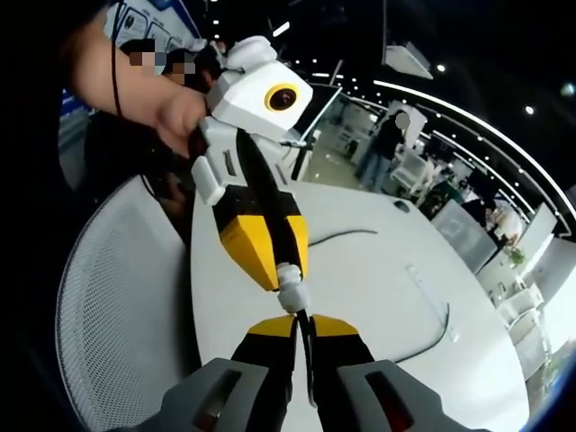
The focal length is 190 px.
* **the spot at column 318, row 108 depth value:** 56.9 centimeters
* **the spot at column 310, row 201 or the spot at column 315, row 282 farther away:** the spot at column 310, row 201
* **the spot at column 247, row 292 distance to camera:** 31.4 centimeters
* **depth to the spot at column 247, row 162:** 14.3 centimeters
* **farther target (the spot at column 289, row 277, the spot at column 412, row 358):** the spot at column 412, row 358
